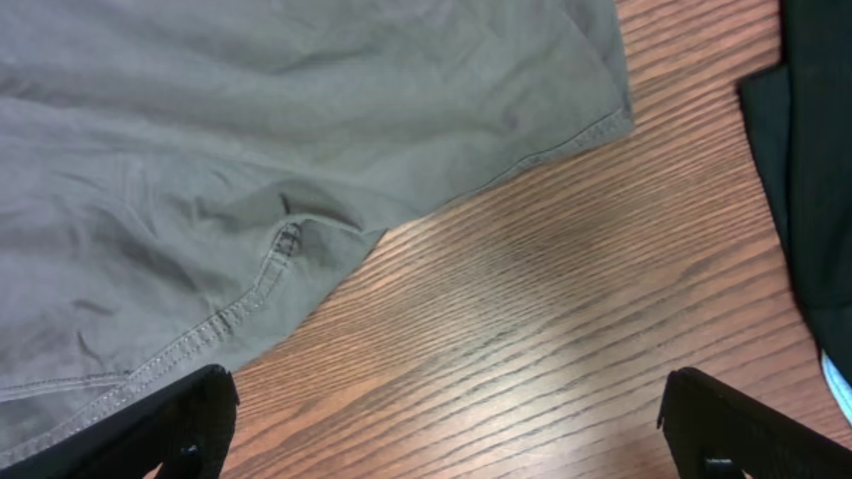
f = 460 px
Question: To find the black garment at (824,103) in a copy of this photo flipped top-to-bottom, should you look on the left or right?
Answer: right

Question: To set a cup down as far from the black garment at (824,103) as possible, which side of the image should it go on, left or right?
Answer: left

